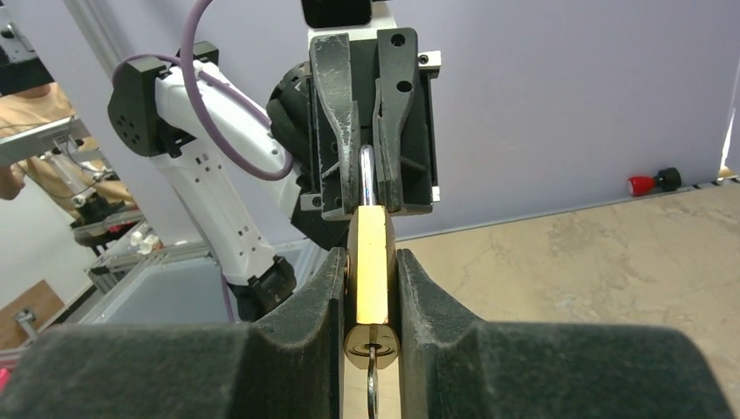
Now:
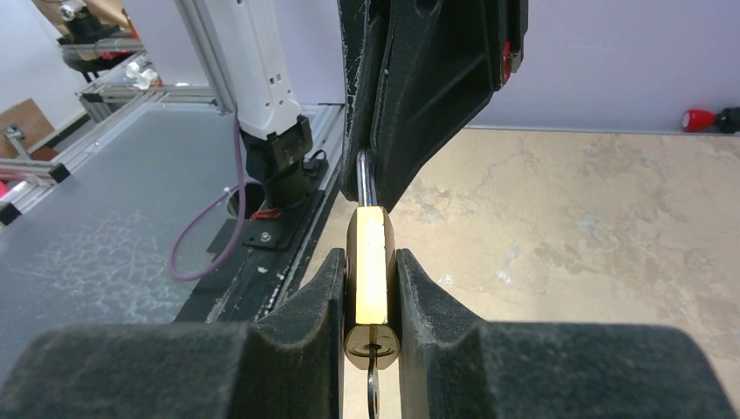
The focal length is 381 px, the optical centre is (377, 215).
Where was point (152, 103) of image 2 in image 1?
[154, 266]
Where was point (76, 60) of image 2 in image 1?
[86, 238]
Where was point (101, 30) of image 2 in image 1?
[108, 208]
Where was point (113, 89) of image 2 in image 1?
[119, 259]
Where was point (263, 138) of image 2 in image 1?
[245, 284]
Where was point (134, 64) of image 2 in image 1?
[137, 232]
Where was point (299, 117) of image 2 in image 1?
[275, 257]
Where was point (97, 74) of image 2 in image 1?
[105, 246]
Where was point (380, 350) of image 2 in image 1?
on the gripper
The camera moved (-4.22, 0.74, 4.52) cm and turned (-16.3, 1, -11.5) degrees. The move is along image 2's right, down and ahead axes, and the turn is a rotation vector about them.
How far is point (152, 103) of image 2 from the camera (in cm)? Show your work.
Same point in image 1: (154, 266)
Lens distortion: small
Without the rotation = (154, 266) rotated by (16.3, -1, 11.5) degrees = (146, 110)
Disparity in y = 110 − 103 = 7 px, too small to triangulate
Estimated depth ≈ 89.3 cm
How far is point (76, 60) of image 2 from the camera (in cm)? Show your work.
Same point in image 1: (86, 238)
Lens distortion: small
Without the rotation = (86, 238) rotated by (16.3, -1, 11.5) degrees = (74, 64)
Disparity in y = 64 − 60 = 4 px, too small to triangulate
Estimated depth ≈ 147.7 cm
